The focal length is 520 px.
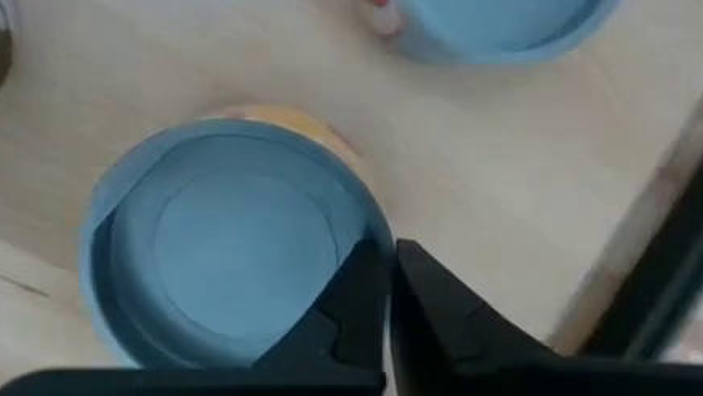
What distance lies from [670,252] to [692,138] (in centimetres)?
5.2

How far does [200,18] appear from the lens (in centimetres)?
17.1

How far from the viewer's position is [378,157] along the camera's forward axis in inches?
7.72

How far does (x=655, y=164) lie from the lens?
23.1 centimetres

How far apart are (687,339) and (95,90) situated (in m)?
0.265

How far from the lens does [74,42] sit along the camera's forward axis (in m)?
0.162

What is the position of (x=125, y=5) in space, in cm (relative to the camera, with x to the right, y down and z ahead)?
(-7.4, -6.3, 16.4)

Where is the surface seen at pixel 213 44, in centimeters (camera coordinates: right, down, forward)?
(-4.7, -5.3, 17.4)

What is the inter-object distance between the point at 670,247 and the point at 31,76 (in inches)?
10.03

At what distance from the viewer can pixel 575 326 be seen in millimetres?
237

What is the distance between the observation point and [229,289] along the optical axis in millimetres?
114

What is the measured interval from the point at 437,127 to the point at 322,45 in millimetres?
54

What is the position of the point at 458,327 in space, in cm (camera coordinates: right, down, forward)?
(1.4, 1.7, 7.0)

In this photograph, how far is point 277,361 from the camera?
0.200 ft

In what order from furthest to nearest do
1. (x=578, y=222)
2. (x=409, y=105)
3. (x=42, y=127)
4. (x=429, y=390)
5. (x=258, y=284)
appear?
1. (x=578, y=222)
2. (x=409, y=105)
3. (x=42, y=127)
4. (x=258, y=284)
5. (x=429, y=390)

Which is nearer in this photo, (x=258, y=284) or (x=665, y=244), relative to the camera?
(x=258, y=284)

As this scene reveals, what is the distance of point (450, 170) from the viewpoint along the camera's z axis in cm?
20.5

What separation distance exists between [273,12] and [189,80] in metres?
0.038

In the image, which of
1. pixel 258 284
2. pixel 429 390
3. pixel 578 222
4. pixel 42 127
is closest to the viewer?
pixel 429 390

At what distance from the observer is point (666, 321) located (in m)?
0.224

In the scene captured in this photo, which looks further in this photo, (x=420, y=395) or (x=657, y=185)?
(x=657, y=185)

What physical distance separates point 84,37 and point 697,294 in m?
0.258
